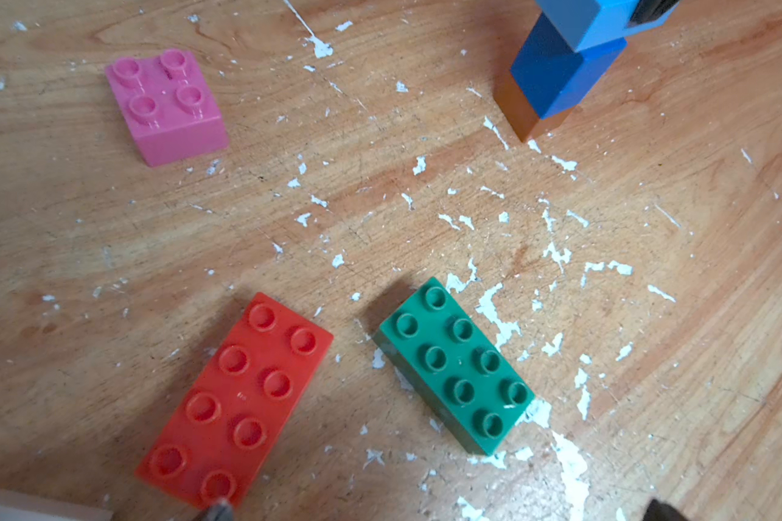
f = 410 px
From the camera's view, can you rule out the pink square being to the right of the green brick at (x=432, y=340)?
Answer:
yes
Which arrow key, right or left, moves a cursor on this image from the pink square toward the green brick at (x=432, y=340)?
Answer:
right
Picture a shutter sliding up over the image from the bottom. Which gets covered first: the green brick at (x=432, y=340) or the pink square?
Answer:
the green brick
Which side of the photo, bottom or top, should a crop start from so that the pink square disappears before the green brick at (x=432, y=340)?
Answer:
top
